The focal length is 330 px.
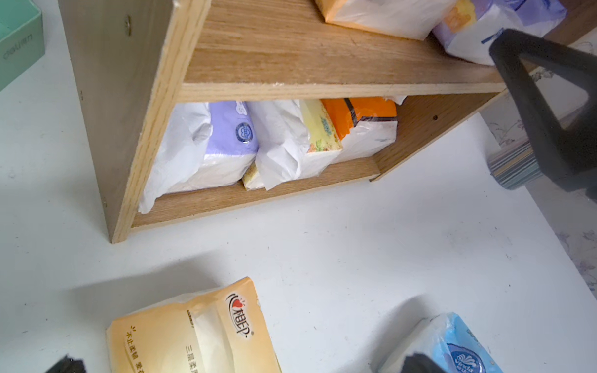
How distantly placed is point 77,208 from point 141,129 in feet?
0.503

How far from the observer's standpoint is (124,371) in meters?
0.177

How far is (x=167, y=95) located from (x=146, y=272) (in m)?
0.173

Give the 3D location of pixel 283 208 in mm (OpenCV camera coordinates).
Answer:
(-18, 21, 349)

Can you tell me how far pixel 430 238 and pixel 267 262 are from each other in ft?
0.807

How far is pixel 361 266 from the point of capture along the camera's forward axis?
37.3cm

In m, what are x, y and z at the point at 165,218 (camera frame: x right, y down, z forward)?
(-0.108, 0.024, 0.254)

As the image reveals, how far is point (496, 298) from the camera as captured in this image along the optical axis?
47.7 centimetres

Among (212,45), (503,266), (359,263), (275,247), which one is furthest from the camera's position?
(503,266)

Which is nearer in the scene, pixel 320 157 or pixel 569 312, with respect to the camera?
pixel 320 157

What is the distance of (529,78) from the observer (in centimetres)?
21.0

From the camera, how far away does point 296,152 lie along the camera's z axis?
9.67 inches

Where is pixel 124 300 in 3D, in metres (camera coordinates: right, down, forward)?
(-0.130, 0.080, 0.231)

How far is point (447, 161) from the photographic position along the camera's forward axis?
567mm

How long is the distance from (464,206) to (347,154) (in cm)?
25.9

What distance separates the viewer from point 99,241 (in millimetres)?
237

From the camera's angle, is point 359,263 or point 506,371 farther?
point 506,371

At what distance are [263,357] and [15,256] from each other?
0.599 feet

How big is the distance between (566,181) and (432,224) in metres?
0.274

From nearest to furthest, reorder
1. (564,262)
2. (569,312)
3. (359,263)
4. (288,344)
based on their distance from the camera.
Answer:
(288,344), (359,263), (569,312), (564,262)

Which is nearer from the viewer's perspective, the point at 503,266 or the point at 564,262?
the point at 503,266

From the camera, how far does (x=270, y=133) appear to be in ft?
0.827

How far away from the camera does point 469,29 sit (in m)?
0.241
